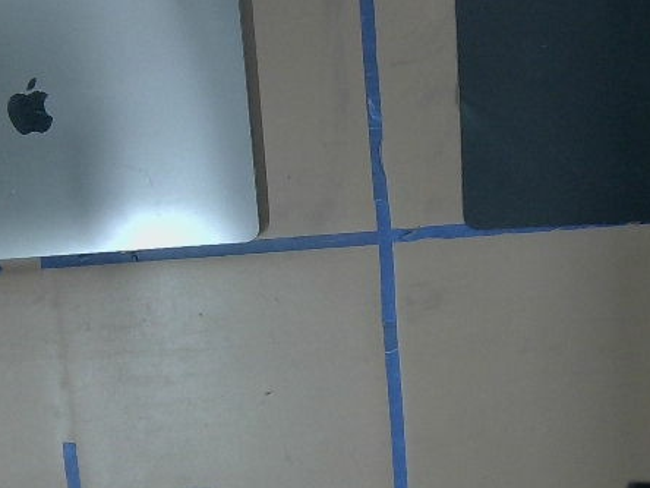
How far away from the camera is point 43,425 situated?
520mm

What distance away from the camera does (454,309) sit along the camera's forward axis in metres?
0.489

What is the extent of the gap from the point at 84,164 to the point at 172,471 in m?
0.234

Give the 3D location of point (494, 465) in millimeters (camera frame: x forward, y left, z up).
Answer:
(499, -126, -165)

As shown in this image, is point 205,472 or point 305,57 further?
point 205,472

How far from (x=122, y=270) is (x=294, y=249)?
126 millimetres

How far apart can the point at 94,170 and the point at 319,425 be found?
24.4 centimetres

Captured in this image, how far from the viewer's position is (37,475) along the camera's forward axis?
0.524 meters

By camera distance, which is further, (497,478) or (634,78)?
(497,478)

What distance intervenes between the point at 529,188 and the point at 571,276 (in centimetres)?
7.1

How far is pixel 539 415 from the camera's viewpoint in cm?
49.3

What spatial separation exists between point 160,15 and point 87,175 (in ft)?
0.398

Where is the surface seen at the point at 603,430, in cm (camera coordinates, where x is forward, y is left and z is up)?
(49.1, -20.6, -13.8)

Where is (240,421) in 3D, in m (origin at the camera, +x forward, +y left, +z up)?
(0.509, 0.062, -0.132)

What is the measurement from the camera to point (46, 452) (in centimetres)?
52.2

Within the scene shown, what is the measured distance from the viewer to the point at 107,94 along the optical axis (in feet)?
1.582

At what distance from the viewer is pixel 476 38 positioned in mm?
466

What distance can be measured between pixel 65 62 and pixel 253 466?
1.047ft

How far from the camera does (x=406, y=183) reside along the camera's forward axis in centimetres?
48.1

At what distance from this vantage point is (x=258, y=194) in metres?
0.489

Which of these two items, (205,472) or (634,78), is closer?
(634,78)
